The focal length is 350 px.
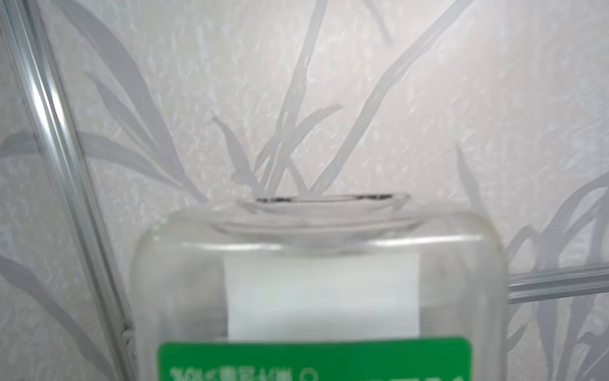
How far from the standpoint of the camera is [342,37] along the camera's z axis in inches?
19.06

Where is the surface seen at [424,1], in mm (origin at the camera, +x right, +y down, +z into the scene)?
(159, -230, 466)

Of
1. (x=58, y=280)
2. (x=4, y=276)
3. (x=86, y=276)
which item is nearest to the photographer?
(x=4, y=276)

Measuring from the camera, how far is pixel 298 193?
529mm

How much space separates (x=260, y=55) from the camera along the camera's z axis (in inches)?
19.63

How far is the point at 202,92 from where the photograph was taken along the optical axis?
516 mm

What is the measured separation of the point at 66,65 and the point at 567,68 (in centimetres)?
69.2

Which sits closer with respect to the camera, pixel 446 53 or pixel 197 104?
pixel 446 53

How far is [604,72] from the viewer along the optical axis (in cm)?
45.8

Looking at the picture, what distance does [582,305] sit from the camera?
1.699 feet

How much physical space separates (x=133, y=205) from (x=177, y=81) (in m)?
0.190

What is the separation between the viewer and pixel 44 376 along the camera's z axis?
18.05 inches

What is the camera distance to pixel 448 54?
0.475 m

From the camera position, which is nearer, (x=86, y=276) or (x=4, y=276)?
(x=4, y=276)

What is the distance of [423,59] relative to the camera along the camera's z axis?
18.87 inches

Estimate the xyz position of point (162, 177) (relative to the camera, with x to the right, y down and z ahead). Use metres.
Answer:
(-0.212, -0.017, 0.543)

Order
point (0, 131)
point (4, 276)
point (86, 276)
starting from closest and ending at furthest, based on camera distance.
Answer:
point (4, 276) → point (0, 131) → point (86, 276)

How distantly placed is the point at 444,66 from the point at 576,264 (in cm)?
35.0

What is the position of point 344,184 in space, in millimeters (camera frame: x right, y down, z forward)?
(61, -7, 522)

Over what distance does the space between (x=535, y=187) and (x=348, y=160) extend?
10.95 inches

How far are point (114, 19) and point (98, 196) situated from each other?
23.7 centimetres

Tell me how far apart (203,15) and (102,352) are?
1.628ft

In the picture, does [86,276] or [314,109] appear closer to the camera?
[314,109]
